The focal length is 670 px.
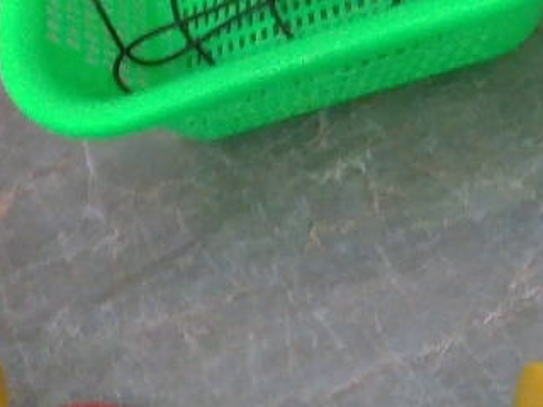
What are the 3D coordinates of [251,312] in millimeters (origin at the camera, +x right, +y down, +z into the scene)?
(-9, 49, 307)

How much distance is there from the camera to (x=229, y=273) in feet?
1.04

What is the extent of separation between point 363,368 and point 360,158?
0.09 m

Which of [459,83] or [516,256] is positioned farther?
[459,83]

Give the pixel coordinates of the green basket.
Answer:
[304, 90]

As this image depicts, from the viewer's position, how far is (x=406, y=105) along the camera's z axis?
31.2cm

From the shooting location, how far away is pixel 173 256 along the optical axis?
33.1cm

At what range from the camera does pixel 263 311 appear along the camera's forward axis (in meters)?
0.30

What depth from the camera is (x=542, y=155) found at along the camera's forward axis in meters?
0.28

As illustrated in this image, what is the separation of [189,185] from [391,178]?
104 mm

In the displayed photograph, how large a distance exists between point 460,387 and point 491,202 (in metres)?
0.08

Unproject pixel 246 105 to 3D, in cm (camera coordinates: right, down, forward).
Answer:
(-1.1, -4.2, 28.5)

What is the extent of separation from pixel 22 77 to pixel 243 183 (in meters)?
0.12

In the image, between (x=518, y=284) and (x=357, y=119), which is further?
(x=357, y=119)

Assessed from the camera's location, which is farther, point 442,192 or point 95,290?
point 95,290

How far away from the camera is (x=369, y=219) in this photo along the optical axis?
0.986 feet

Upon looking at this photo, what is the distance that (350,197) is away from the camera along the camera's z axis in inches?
12.10

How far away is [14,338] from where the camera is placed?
1.152ft
